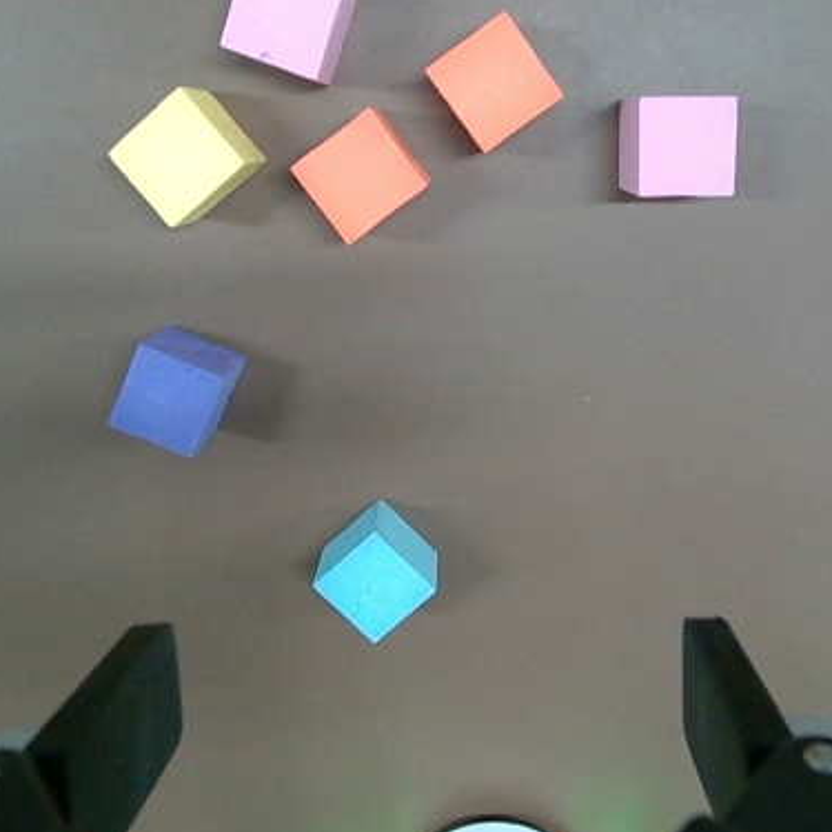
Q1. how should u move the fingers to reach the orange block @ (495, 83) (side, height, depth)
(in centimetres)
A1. right 1.9, up 15.9, forward 37.3

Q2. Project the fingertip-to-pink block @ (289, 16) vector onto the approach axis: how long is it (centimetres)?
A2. 36.4

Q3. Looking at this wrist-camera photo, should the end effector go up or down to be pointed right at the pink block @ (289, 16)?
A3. up

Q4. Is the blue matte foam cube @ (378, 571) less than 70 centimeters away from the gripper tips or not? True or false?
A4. true

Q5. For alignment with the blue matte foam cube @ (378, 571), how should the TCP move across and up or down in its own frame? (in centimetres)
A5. left 6.0, down 15.8

